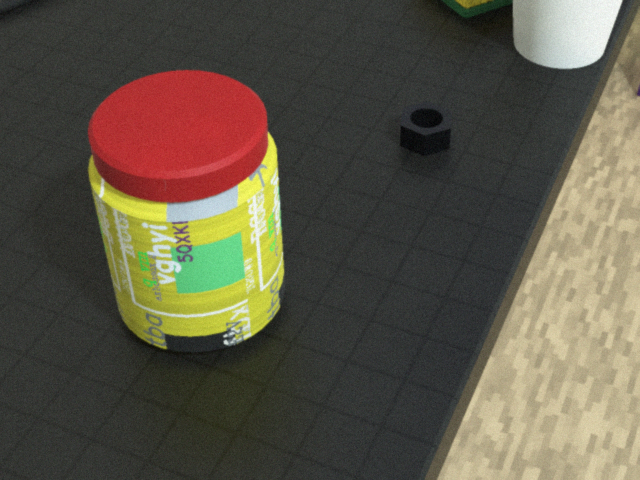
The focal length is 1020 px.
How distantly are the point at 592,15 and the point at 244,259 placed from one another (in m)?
0.27

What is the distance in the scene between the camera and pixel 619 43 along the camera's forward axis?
624 millimetres

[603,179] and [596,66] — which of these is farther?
[603,179]

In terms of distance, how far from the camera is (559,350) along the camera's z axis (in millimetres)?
1513

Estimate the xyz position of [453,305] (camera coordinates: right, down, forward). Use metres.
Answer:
(0.058, 0.029, 0.449)

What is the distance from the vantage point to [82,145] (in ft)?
1.76

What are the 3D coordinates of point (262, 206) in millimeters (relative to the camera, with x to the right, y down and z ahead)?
(-22, -13, 393)

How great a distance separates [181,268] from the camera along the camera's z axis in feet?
1.28

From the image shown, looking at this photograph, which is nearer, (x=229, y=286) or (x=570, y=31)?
(x=229, y=286)

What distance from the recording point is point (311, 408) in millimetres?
409

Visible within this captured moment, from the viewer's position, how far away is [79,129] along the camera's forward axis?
548mm

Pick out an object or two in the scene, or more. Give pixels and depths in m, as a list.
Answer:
- jar [188,208]: 0.375 m

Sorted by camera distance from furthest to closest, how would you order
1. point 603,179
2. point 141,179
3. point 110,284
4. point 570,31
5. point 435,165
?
1. point 603,179
2. point 570,31
3. point 435,165
4. point 110,284
5. point 141,179

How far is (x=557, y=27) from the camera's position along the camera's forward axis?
1.838ft

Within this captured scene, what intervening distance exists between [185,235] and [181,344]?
0.202 ft

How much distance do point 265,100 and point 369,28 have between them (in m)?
0.09

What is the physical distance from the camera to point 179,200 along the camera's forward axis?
1.219ft

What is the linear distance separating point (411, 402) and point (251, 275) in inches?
3.22
